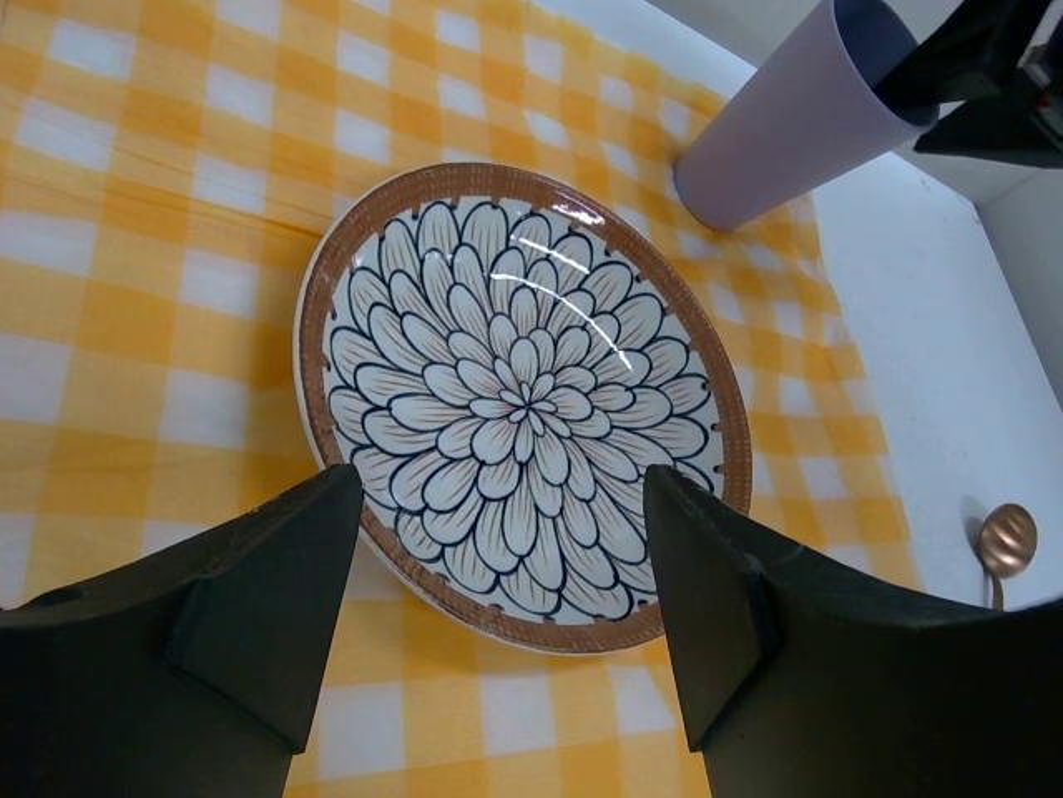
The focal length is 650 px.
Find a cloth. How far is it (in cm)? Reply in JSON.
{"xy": [186, 142], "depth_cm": 24.2}
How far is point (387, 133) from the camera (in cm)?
29.8
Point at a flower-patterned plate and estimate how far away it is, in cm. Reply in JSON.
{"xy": [504, 353], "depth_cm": 28.2}
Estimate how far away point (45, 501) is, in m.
0.176
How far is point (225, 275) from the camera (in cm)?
23.1
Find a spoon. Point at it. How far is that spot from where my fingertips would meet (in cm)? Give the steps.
Where the fingertips would meet: at (509, 479), depth ≈ 14.9 cm
Spoon: at (1005, 547), depth ≈ 43.7 cm
Forward = object depth - fingertip depth = 43.7 - 14.9 = 28.8 cm
Right of the fingertips ≈ 32.5 cm
Down from the fingertips ≈ 7.9 cm
Distance = sqrt(forward^2 + right^2 + down^2) = sqrt(28.8^2 + 32.5^2 + 7.9^2) = 44.1 cm
